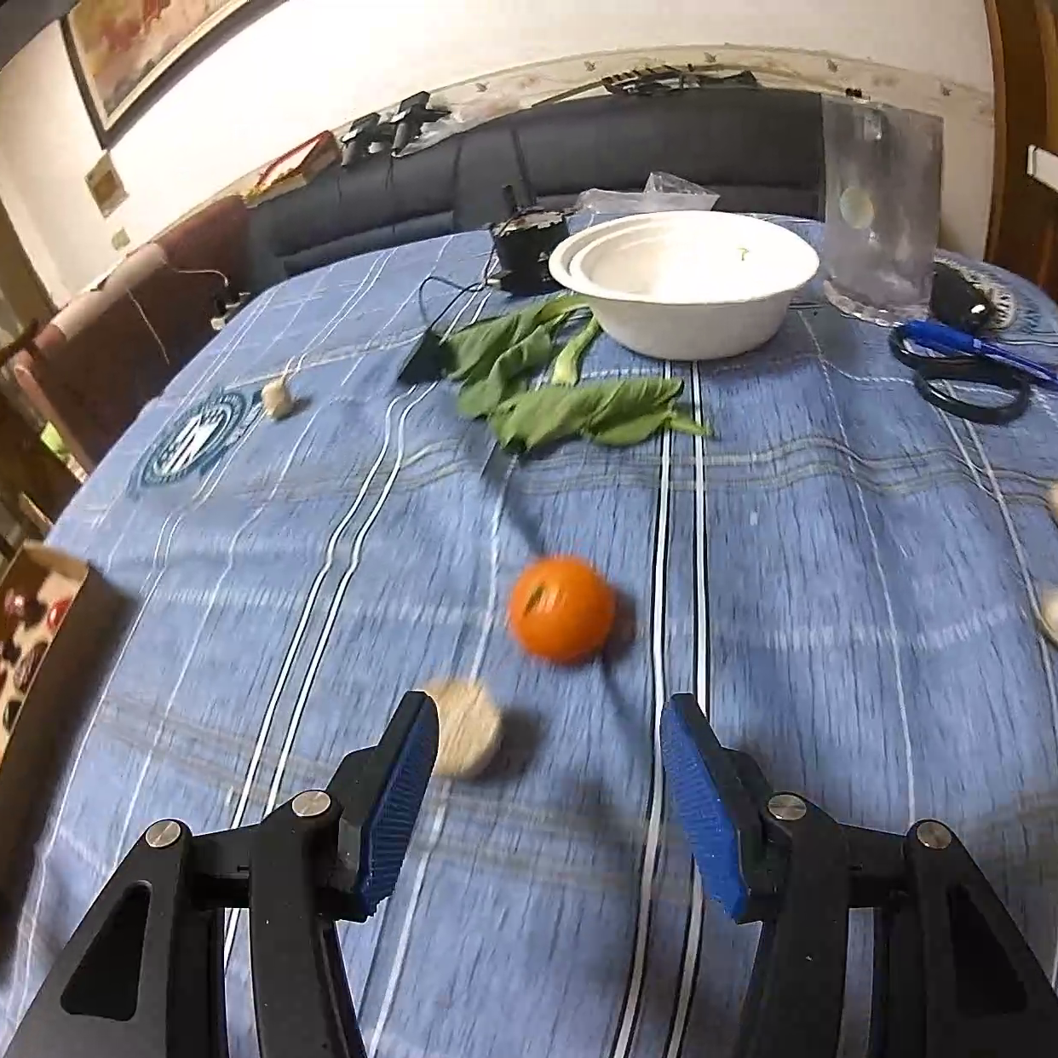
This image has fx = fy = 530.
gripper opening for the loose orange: 1.3 inches
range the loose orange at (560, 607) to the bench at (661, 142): 43.7 inches
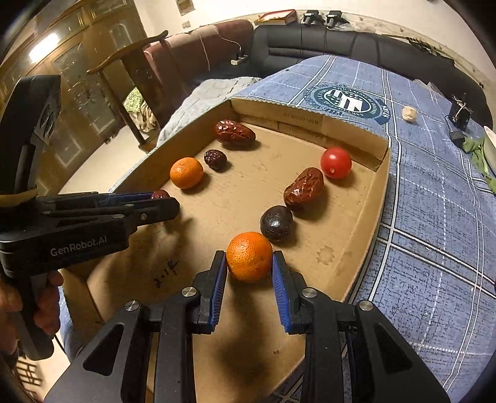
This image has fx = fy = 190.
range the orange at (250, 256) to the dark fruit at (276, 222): 1.3 inches
